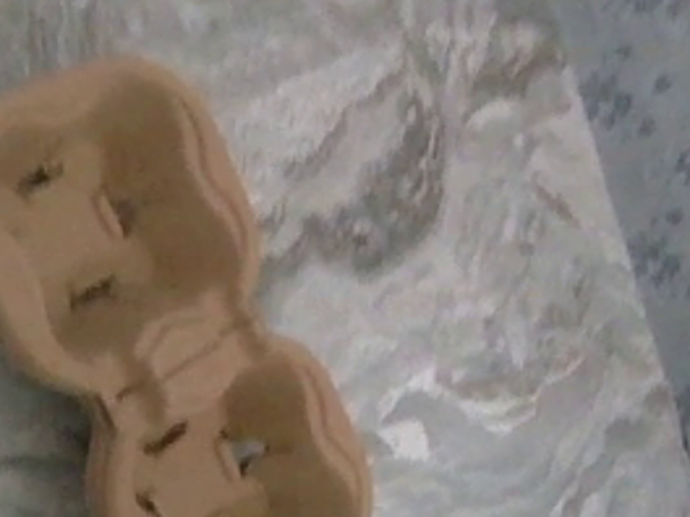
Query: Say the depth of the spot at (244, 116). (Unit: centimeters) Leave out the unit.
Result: 46.0
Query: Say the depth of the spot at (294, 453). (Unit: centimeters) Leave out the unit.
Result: 39.8
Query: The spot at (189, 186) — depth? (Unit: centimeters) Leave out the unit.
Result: 37.2
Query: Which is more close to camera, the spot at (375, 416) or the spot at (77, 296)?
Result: spot at (77, 296)
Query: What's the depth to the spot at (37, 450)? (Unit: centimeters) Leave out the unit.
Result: 37.3
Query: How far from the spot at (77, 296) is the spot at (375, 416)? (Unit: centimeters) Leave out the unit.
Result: 17.4
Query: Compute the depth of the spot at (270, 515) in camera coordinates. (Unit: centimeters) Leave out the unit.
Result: 41.1
